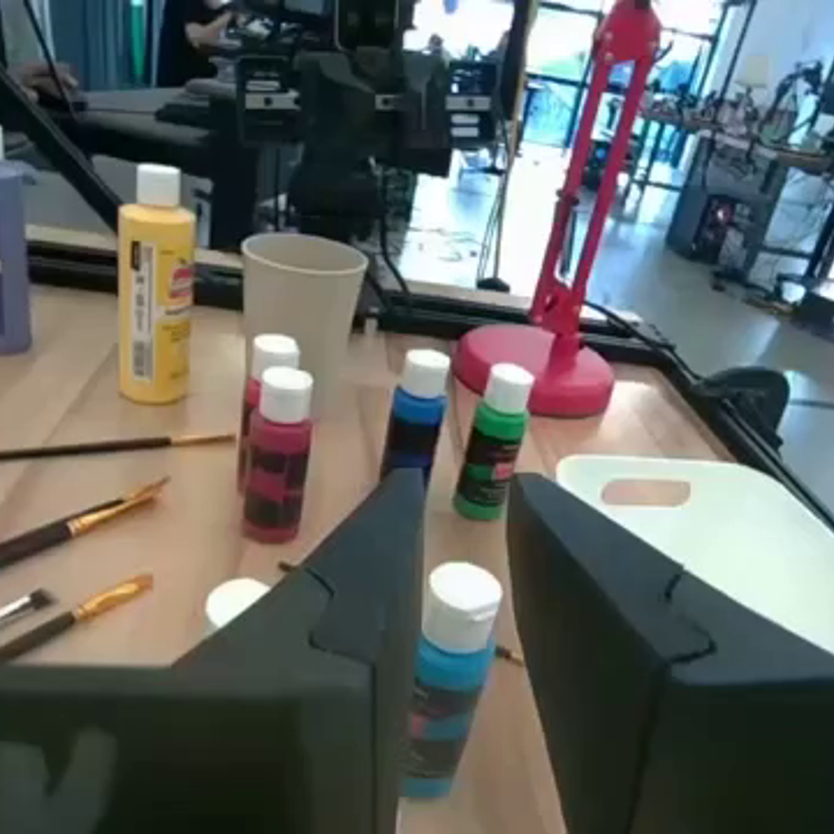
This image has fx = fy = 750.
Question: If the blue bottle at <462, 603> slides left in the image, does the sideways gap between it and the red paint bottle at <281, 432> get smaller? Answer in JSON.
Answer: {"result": "yes"}

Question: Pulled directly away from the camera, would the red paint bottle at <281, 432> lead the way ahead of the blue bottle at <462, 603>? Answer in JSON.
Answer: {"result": "yes"}

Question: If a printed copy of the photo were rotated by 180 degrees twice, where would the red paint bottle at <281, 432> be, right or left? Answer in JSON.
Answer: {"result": "left"}

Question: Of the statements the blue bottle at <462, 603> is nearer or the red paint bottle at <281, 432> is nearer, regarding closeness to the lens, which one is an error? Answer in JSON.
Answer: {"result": "the red paint bottle is nearer"}

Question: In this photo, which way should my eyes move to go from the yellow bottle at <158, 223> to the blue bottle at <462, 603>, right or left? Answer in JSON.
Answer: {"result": "right"}

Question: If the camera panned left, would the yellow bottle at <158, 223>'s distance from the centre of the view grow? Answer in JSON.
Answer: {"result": "no"}

